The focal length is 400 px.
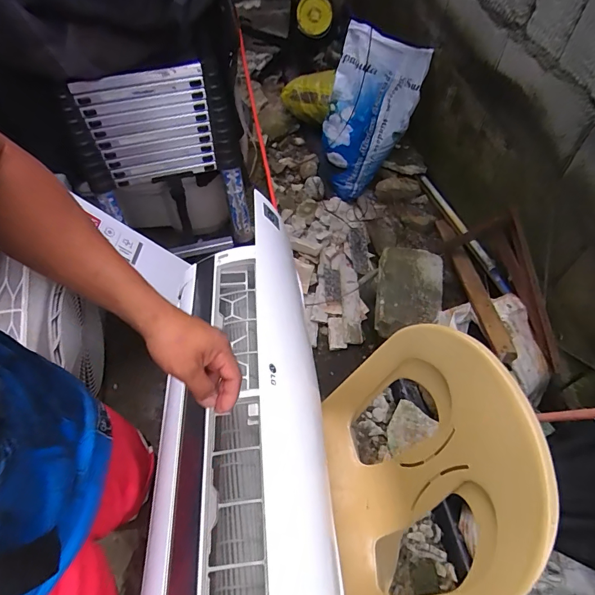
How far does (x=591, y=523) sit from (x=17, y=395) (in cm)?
106.0

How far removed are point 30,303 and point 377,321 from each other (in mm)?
1014

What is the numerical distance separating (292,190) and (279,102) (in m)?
0.549

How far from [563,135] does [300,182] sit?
3.645 ft

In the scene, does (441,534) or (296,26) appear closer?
(441,534)

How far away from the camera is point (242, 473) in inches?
25.93

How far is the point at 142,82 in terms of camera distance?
1046mm

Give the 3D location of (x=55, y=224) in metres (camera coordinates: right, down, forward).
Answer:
(-0.240, -0.072, 0.397)

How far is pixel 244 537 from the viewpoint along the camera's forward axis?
1.973 ft

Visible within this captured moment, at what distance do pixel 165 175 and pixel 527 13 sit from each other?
108.8 cm

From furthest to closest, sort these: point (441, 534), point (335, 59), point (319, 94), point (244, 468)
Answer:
point (335, 59)
point (319, 94)
point (441, 534)
point (244, 468)

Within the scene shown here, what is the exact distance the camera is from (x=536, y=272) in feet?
3.989

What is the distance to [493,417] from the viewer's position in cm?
52.4

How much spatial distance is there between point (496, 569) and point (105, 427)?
512 mm

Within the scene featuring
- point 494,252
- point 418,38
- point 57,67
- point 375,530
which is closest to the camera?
point 375,530

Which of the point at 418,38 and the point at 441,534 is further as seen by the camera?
the point at 418,38

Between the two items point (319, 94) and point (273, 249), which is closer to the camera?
point (273, 249)

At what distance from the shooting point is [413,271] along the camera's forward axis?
1394 mm

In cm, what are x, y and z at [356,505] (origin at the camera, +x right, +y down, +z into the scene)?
(11.3, 39.9, 76.9)

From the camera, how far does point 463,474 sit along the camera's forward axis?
55.7cm

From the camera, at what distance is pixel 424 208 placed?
168.4 centimetres

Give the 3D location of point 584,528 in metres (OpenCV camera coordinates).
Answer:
(0.607, 0.488, 0.846)

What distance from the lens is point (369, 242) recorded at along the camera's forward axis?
5.585 ft
